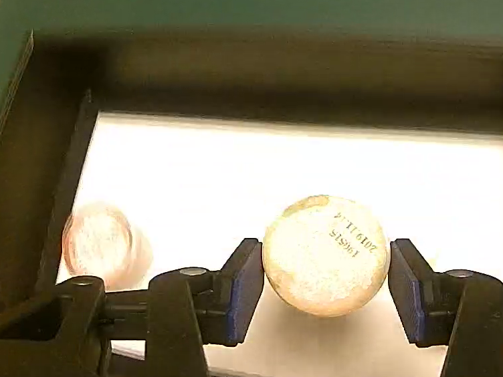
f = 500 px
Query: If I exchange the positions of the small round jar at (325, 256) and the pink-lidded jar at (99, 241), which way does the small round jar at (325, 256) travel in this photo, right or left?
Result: Left
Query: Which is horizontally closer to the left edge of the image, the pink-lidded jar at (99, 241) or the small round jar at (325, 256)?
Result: The pink-lidded jar
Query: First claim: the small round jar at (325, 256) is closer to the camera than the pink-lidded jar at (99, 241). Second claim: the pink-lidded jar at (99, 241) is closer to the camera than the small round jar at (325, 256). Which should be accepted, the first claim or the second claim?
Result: The first claim
